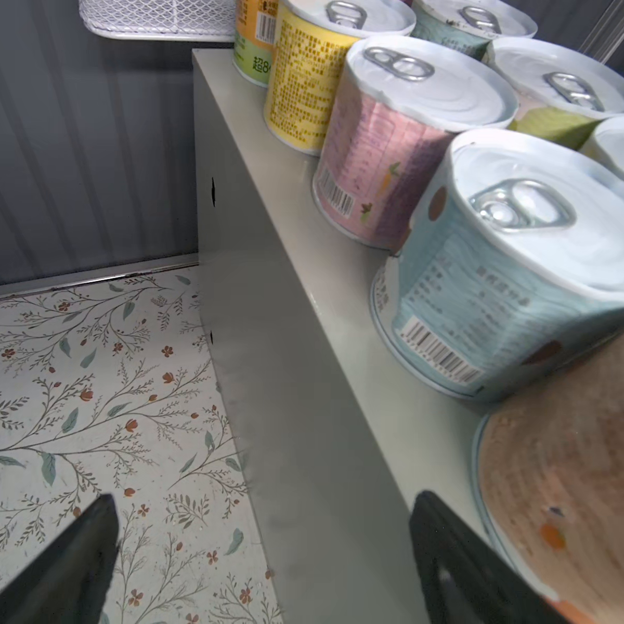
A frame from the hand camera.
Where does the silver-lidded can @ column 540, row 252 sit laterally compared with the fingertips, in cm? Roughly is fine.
right by 8
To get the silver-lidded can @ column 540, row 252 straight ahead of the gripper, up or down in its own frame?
up
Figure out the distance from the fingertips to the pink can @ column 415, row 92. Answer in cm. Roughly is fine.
16
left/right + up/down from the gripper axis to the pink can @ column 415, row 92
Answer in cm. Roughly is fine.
right by 6 / up by 10
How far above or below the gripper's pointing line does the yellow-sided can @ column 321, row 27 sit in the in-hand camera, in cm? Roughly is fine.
up by 13
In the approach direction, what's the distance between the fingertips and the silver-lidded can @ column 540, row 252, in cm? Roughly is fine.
3
